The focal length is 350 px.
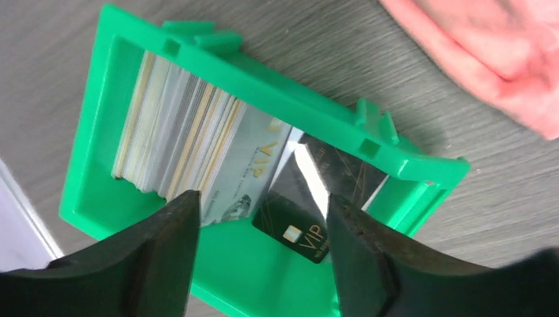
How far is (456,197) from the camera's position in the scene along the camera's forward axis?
21.4 cm

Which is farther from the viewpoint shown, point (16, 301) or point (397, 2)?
point (397, 2)

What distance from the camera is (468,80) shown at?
176 millimetres

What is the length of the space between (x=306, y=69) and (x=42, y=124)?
0.701 feet

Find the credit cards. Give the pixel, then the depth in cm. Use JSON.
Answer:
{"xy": [169, 133], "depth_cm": 18.6}

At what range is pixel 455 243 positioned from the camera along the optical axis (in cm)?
22.5

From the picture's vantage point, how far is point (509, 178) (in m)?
0.20

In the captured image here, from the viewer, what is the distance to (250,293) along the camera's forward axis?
190mm

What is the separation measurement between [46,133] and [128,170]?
0.12 metres

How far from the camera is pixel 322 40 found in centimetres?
20.1

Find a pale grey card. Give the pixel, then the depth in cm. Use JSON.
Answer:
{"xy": [253, 158], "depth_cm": 20.1}

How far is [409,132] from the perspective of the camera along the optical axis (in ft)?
0.68

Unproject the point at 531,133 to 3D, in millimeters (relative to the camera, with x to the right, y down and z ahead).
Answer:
(137, -14, 193)

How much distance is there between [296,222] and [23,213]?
28.2 cm

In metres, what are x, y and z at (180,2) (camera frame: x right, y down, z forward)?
(-0.061, -0.096, 0.211)

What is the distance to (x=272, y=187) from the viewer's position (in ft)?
0.75

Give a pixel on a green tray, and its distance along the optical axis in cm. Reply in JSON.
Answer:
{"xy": [282, 98], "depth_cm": 13.8}

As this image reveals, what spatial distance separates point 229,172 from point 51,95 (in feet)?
0.55

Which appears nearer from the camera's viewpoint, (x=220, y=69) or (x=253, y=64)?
(x=220, y=69)

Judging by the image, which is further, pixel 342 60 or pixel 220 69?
pixel 342 60

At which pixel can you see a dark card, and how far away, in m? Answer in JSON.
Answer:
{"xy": [291, 231], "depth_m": 0.231}
